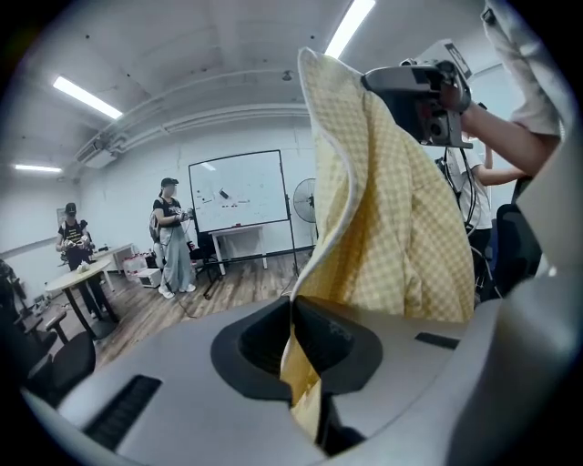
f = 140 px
### Distance of the spot at x=301, y=132 from the lens? Use metres. Answer in a sentence.
Along the camera's viewing axis, the spot at x=301, y=132 is 2.55 meters out.

### camera to the spot at x=272, y=153 distance pls
Use metres. Answer in a sentence.
The spot at x=272, y=153 lies at roughly 1.58 meters from the camera.

### What's the distance to the spot at x=194, y=159 from the camera position? Use metres. Answer in a sentence.
Along the camera's viewing axis, the spot at x=194, y=159 is 2.25 meters out.

